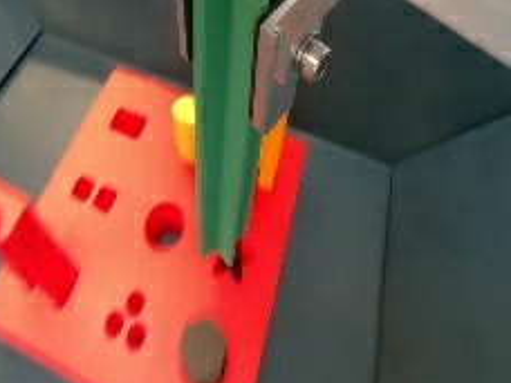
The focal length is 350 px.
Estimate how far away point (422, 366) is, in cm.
28.7
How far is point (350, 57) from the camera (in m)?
0.365
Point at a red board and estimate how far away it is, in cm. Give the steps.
Location: (122, 182)
Edge pixels: (36, 204), (272, 303)
Size in the image = √((272 - 36)² + (303 - 204)²) = 256 px
True size ≈ 22.8 cm
Depth = focal length · true size / size in the image = 350 · 22.8 / 256 = 31.2 cm
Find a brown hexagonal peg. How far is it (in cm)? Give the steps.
Location: (202, 346)
Edge pixels: (182, 355), (225, 355)
Size in the image = 225 - 182 = 43 px
True size ≈ 2.8 cm
Depth = focal length · true size / size in the image = 350 · 2.8 / 43 = 22.8 cm
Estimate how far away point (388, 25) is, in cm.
33.4
